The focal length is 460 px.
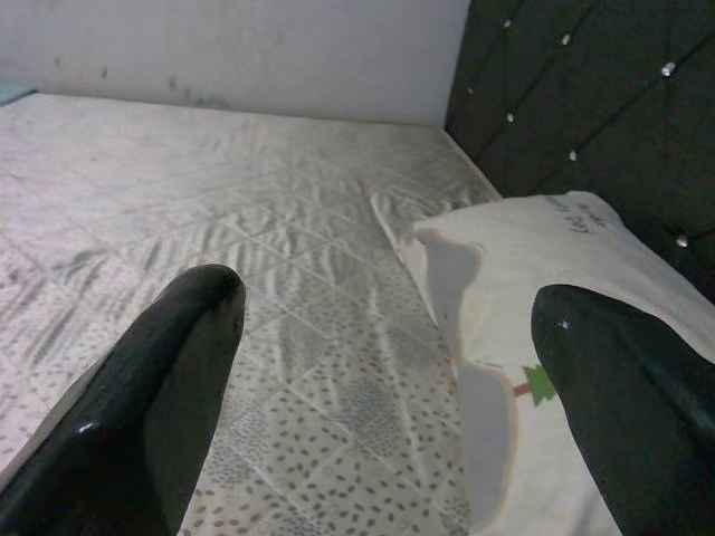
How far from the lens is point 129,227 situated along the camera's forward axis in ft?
2.51

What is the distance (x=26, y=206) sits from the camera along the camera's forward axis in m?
0.78

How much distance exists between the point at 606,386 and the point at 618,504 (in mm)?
19

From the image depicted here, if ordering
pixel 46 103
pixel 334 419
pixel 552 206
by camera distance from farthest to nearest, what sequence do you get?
pixel 46 103
pixel 552 206
pixel 334 419

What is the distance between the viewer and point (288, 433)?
0.48m

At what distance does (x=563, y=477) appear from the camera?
361 mm

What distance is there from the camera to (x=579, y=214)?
0.64 meters

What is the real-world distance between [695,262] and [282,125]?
3.421 ft

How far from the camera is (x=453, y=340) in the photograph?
0.55m

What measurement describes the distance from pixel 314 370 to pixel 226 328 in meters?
0.48

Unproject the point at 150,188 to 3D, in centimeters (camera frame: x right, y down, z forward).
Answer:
(-41.4, -15.5, 88.7)

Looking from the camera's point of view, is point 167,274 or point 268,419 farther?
point 167,274

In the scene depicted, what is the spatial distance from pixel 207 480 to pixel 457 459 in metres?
0.26

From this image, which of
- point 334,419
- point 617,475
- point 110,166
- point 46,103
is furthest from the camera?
point 46,103

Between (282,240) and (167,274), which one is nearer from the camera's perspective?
(167,274)

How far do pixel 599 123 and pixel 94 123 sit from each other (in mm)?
1133

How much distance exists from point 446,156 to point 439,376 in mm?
802

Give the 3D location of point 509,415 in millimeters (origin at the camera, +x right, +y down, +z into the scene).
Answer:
(137, 138, 418)

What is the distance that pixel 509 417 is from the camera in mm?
417

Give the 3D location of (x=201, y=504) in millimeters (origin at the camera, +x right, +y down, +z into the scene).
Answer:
(-144, 213, 407)

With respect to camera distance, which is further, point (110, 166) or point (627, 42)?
point (110, 166)

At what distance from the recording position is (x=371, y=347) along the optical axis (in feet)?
1.99

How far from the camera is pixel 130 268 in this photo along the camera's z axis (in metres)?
0.67
